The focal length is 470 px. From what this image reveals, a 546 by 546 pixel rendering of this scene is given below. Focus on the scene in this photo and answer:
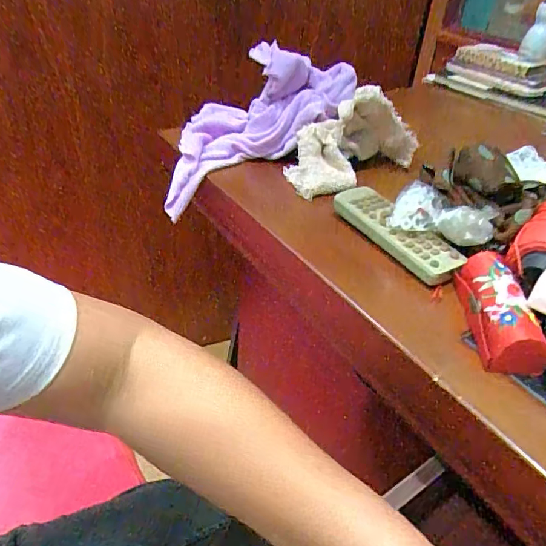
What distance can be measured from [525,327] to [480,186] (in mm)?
125

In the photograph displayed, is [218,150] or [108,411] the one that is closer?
[108,411]

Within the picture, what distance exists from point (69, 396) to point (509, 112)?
0.714 meters

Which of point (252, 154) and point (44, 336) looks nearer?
point (44, 336)

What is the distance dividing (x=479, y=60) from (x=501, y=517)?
69.3cm

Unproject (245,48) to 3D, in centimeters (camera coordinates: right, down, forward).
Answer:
(-2.6, -21.5, 45.1)

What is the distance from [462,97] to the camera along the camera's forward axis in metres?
0.733

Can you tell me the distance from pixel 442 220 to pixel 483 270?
0.053 meters

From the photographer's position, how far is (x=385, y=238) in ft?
1.219

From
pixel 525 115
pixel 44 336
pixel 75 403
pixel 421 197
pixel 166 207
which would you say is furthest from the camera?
pixel 525 115

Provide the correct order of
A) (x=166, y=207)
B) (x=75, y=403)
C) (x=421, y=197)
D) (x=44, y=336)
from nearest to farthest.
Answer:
(x=44, y=336) < (x=75, y=403) < (x=421, y=197) < (x=166, y=207)

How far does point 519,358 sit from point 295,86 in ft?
1.108

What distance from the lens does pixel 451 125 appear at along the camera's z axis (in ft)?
2.471

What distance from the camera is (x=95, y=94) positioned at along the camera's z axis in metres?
0.526

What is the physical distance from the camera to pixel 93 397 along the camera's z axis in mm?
290

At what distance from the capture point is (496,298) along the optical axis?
0.976ft

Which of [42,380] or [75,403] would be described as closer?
[42,380]

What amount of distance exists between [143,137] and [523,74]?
0.556 metres

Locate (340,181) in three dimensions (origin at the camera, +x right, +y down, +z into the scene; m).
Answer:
(0.064, -0.087, 0.445)

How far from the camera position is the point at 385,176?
0.495 m

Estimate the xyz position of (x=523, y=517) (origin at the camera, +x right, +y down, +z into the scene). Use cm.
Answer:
(13.9, 13.5, 26.0)

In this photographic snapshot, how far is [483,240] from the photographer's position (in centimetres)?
34.3

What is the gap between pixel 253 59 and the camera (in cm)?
46.1
